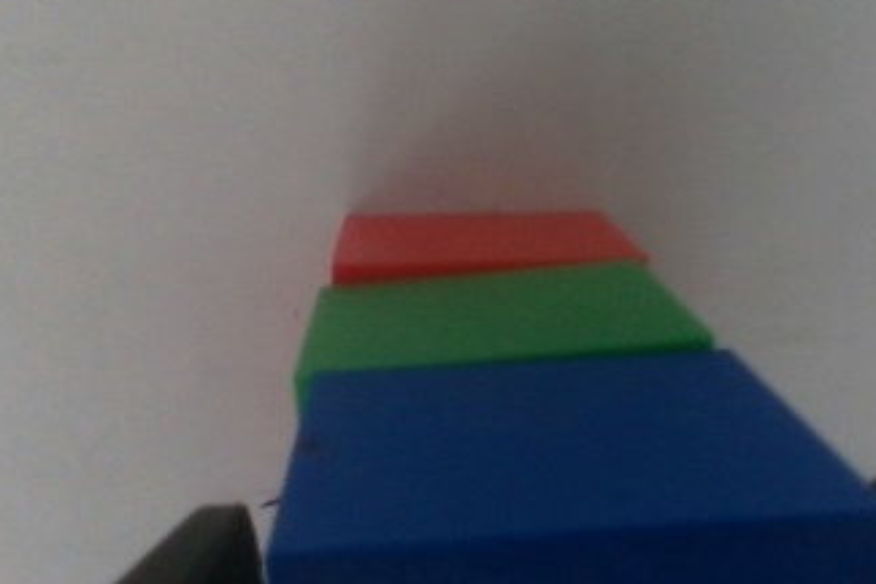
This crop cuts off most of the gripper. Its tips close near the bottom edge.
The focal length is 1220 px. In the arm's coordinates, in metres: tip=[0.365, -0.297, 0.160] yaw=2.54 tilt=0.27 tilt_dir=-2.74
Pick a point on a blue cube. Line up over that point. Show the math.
Blue cube: pixel (577, 582)
Spot straight below the gripper: (587, 573)
Error right in the picture ~ -0.002 m
Error up in the picture ~ 0.002 m
Picture right, in the arm's axes = (cos(yaw), sin(yaw)) = (cos(2.54), sin(2.54)) = (-0.824, 0.566)
Picture up, in the arm's axes = (-sin(yaw), cos(yaw)) = (-0.566, -0.824)
Move = error right * picture right + error up * picture up = -0.002 * (-0.824, 0.566) + 0.002 * (-0.566, -0.824) = (0.001, -0.003) m
New position = tip + move = (0.365, -0.297) + (0.001, -0.003) = (0.366, -0.300) m
Length of the move = sqrt(0.001**2 + (-0.003)**2) = 0.003 m
Lined up before moving (within 0.02 m)? 0.003 < 0.02, so yes
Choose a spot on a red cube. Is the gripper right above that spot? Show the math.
Red cube: pixel (479, 239)
Spot straight below the gripper: (587, 573)
Error right in the picture ~ 0.002 m
Error up in the picture ~ 0.021 m
Picture right, in the arm's axes = (cos(yaw), sin(yaw)) = (cos(2.54), sin(2.54)) = (-0.824, 0.566)
Picture up, in the arm's axes = (-sin(yaw), cos(yaw)) = (-0.566, -0.824)
Move = error right * picture right + error up * picture up = 0.002 * (-0.824, 0.566) + 0.021 * (-0.566, -0.824) = (-0.014, -0.016) m
New position = tip + move = (0.365, -0.297) + (-0.014, -0.016) = (0.351, -0.313) m
Length of the move = sqrt((-0.014)**2 + (-0.016)**2) = 0.021 m
Lined up (within 0.02 m)? 0.021 >= 0.02, so no
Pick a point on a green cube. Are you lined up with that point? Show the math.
Green cube: pixel (479, 323)
Spot straight below the gripper: (587, 573)
Error right in the picture ~ -0.003 m
Error up in the picture ~ 0.013 m
Picture right, in the arm's axes = (cos(yaw), sin(yaw)) = (cos(2.54), sin(2.54)) = (-0.824, 0.566)
Picture up, in the arm's axes = (-sin(yaw), cos(yaw)) = (-0.566, -0.824)
Move = error right * picture right + error up * picture up = -0.003 * (-0.824, 0.566) + 0.013 * (-0.566, -0.824) = (-0.005, -0.012) m
New position = tip + move = (0.365, -0.297) + (-0.005, -0.012) = (0.360, -0.309) m
Length of the move = sqrt((-0.005)**2 + (-0.012)**2) = 0.013 m
Lined up (within 0.02 m)? 0.013 < 0.02, so yes
